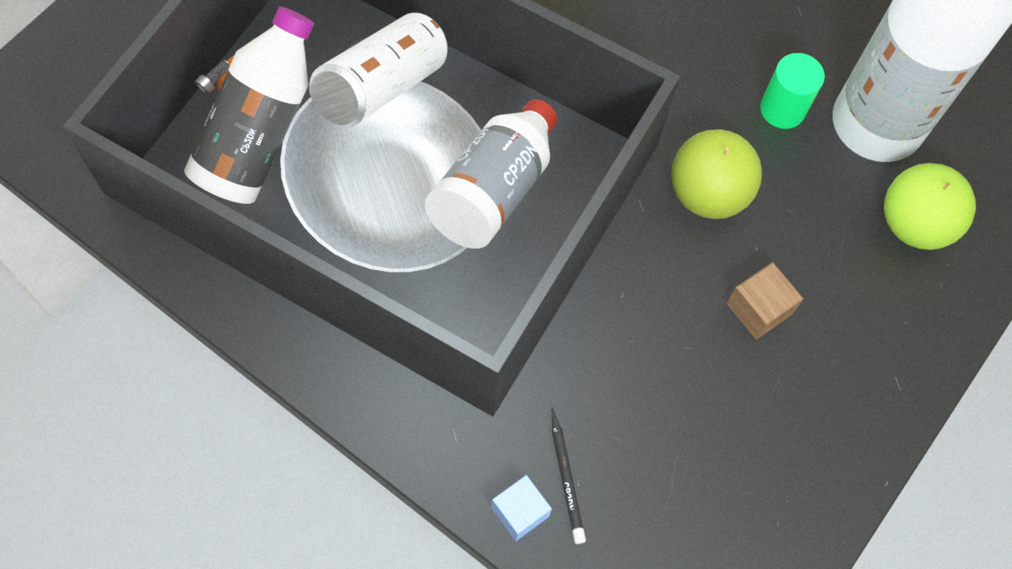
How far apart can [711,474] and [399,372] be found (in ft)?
0.897

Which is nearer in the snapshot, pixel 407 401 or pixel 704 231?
pixel 407 401

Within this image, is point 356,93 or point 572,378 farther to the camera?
point 572,378

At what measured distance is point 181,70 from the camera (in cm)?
105.3

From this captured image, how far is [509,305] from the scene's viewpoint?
1029mm

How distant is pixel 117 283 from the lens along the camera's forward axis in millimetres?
1826

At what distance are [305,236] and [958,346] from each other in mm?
577

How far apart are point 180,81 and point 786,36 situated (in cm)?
57.0

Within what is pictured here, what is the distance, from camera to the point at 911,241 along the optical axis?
103.6 centimetres

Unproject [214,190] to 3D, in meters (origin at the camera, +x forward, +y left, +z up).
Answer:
(0.956, 0.234, 0.075)

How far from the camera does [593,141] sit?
1093 mm

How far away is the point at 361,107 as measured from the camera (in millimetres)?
923

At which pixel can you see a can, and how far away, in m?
(377, 70), 0.935 m

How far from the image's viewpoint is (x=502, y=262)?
41.12 inches

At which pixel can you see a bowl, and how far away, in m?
[376,178], 1.021 m

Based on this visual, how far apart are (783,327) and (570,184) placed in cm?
22.6

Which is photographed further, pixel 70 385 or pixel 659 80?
pixel 70 385

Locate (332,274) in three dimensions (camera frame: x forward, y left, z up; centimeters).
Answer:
(90.8, 13.2, 0.8)

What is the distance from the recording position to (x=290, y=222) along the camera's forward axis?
105.1cm
